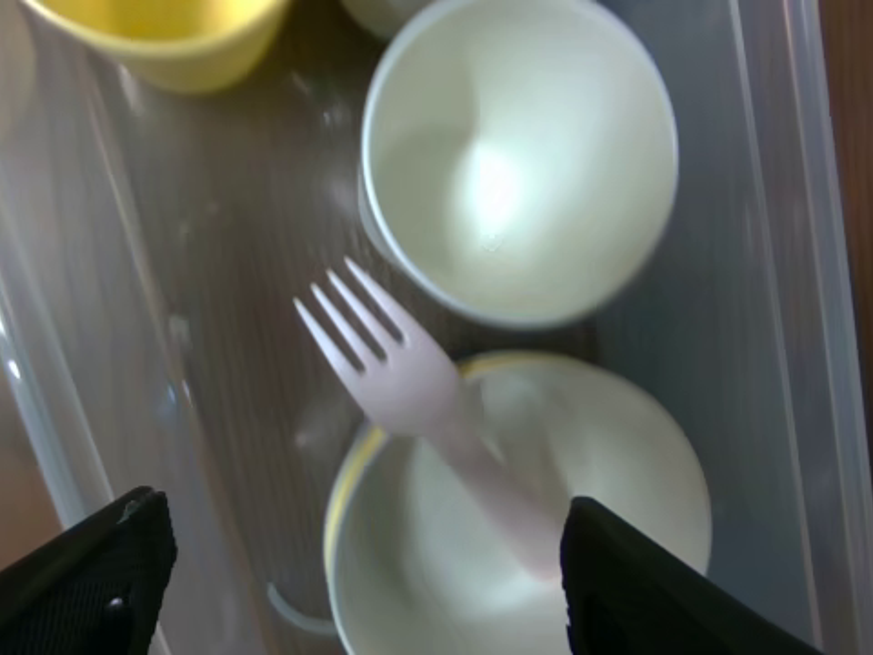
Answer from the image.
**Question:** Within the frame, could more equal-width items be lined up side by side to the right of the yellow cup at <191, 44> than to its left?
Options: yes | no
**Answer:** yes

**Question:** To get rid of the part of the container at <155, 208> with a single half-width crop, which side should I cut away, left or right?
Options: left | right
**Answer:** left

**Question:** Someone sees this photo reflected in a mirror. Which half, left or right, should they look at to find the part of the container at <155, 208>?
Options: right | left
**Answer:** right

